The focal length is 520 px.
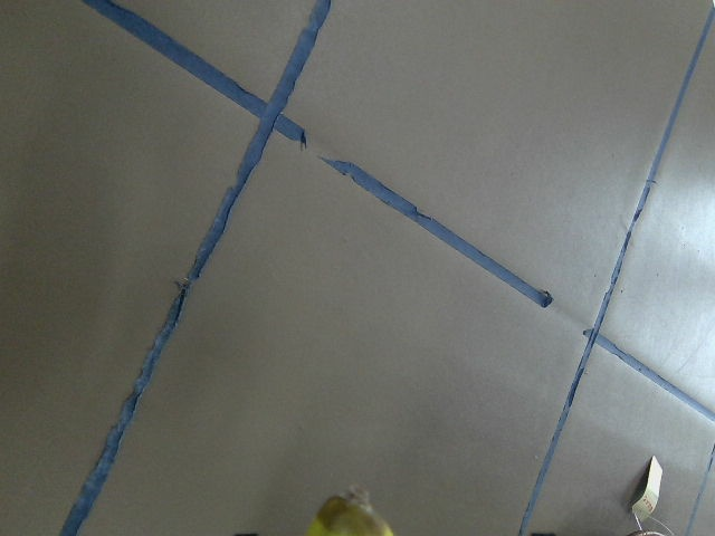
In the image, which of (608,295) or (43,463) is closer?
(43,463)

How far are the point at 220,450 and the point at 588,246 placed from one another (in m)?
0.38

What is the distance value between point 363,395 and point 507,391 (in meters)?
0.16

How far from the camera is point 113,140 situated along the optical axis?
25.7 centimetres

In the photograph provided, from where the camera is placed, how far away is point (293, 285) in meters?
0.32

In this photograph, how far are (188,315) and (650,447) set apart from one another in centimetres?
59.1

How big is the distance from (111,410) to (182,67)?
0.602ft

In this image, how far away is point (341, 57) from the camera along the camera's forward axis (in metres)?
0.32

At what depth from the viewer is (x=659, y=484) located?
25.18 inches

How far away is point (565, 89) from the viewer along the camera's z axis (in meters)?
0.45

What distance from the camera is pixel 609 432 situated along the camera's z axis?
565 mm

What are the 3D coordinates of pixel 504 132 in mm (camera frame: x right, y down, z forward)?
(116, -110, 413)

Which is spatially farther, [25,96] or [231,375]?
[231,375]

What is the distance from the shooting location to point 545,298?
47.0 centimetres

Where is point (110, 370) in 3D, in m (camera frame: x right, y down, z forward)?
(-0.129, 0.052, 0.270)

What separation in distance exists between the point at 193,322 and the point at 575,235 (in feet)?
1.17

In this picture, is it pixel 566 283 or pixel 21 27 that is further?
pixel 566 283

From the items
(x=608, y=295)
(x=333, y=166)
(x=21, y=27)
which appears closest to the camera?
(x=21, y=27)

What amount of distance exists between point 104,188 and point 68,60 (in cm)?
6.0

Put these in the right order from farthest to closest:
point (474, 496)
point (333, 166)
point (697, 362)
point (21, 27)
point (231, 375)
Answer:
point (697, 362) > point (474, 496) > point (333, 166) > point (231, 375) > point (21, 27)

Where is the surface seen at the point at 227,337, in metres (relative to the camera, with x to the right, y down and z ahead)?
(-0.077, 0.039, 0.305)

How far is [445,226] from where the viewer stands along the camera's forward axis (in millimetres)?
390

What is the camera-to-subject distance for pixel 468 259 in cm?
40.9
